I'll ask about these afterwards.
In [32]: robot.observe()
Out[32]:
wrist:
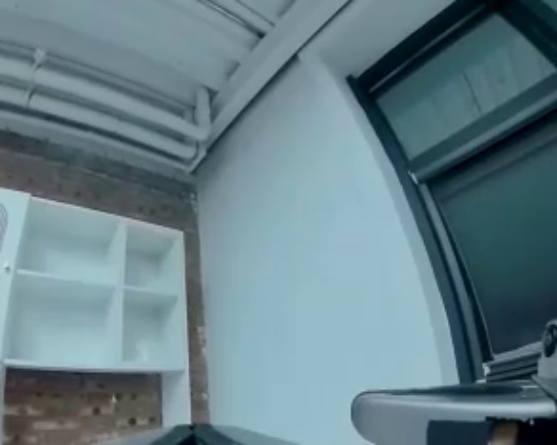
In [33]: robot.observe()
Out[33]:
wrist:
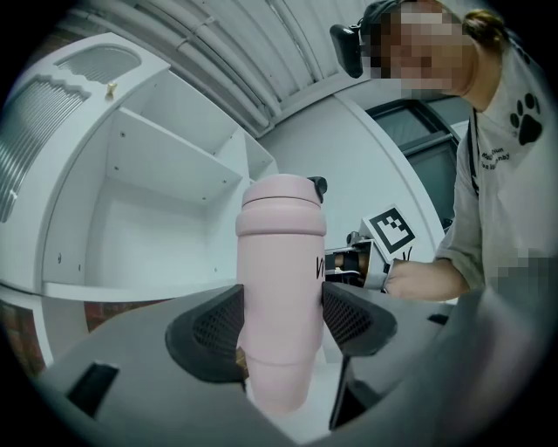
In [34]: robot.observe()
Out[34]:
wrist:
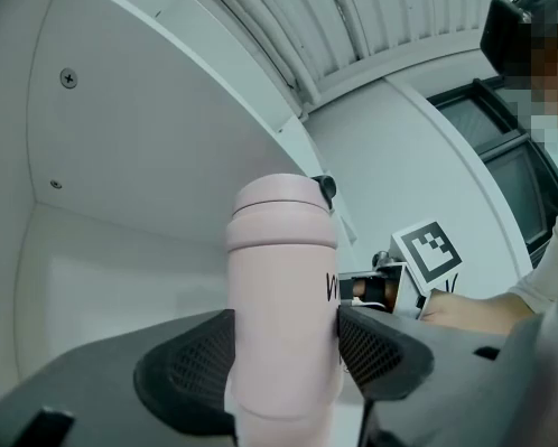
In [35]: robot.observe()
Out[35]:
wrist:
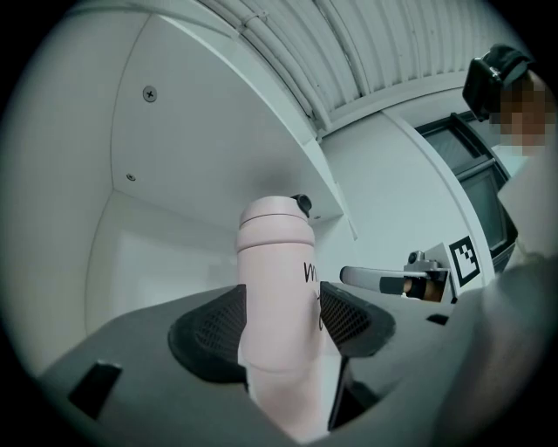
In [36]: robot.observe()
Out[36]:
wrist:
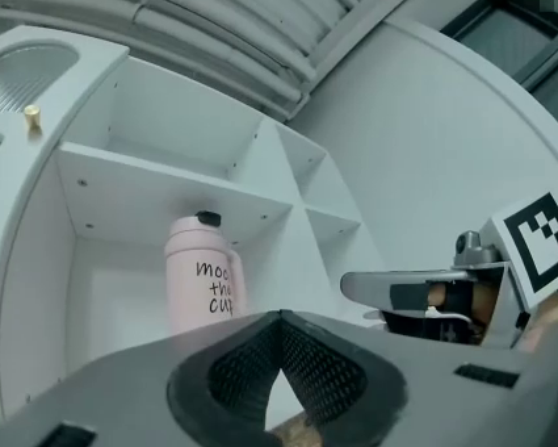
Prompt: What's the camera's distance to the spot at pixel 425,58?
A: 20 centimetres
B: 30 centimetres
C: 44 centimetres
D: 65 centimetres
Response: D

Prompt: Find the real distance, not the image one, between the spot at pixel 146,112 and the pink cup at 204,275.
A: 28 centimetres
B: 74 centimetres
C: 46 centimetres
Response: C

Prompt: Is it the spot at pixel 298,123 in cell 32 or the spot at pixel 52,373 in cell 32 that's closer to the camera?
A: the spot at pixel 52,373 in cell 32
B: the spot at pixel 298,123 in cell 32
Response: A

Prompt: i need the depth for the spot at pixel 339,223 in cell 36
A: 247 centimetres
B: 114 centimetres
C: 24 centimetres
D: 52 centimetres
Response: D

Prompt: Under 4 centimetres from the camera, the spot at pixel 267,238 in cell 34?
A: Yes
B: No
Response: B

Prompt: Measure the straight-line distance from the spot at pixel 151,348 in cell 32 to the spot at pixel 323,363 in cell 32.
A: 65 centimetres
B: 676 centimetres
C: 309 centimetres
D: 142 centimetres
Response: A

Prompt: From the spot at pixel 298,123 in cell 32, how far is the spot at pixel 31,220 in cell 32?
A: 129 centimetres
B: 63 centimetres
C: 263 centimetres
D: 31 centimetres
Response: A

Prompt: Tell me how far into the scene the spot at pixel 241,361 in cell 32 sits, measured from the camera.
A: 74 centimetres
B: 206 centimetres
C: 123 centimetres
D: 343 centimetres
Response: C

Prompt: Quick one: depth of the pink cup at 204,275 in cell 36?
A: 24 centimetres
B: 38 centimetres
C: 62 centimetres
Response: A

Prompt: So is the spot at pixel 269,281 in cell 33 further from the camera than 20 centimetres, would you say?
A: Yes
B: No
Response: B

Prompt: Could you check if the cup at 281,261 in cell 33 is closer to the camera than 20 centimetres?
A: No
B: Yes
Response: B

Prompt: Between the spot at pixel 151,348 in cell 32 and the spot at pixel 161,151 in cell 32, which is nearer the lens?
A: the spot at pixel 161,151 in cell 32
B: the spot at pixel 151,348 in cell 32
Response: B

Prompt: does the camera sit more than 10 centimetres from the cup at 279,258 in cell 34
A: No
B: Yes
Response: A

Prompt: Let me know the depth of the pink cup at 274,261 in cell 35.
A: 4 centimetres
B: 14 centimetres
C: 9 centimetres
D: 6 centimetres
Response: C

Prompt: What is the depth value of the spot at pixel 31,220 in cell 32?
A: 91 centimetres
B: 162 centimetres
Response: A

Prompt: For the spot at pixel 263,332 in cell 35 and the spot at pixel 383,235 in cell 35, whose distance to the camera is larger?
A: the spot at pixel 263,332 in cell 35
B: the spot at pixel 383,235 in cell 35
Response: B

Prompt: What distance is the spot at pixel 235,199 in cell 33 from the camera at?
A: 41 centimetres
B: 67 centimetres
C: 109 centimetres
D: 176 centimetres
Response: A

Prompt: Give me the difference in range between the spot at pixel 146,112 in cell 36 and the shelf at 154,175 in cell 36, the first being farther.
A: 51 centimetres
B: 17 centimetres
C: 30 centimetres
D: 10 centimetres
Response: B

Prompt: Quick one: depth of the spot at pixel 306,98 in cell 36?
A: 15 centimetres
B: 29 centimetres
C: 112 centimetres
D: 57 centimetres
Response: C

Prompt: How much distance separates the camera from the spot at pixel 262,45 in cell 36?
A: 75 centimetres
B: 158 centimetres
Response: A

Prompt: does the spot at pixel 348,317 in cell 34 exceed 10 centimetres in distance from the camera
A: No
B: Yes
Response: A

